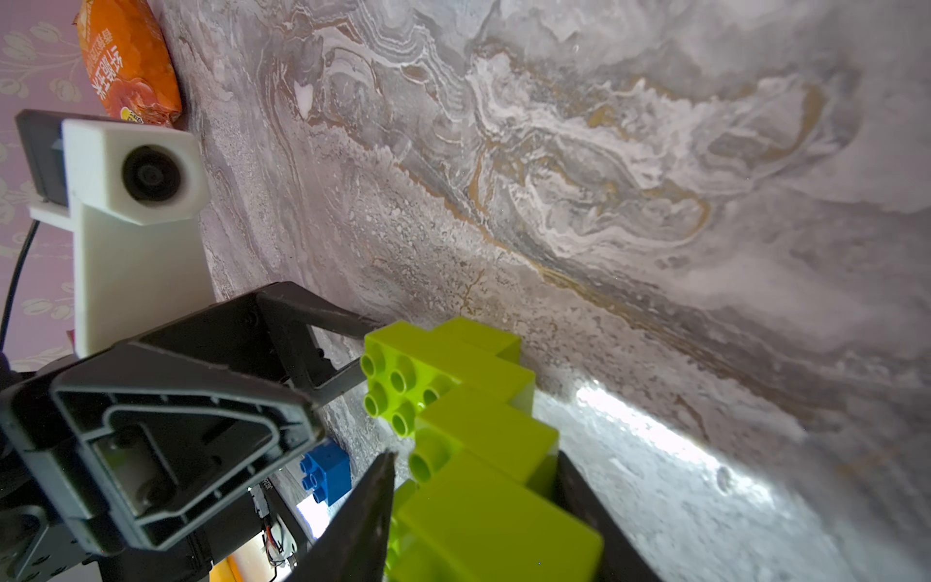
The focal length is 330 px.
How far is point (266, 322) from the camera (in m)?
0.17
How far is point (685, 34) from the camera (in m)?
0.08
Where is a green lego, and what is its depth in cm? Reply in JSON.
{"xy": [415, 362], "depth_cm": 11.1}
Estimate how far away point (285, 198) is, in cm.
22.8
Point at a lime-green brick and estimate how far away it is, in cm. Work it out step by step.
Location: (486, 532)
Opposite edges: (397, 516), (573, 516)
Span in pixels = 573 - 397 = 176 px
Physical span ≈ 3.6 cm
Distance = focal length * physical span / span in pixels = 330 * 3.6 / 176 = 6.8 cm
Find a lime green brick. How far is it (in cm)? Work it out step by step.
Location: (467, 421)
Opposite edges: (415, 431), (557, 447)
Span in pixels = sqrt((557 - 415)^2 + (447 - 431)^2) = 143 px
Physical span ≈ 3.7 cm
Distance = focal length * physical span / span in pixels = 330 * 3.7 / 143 = 8.5 cm
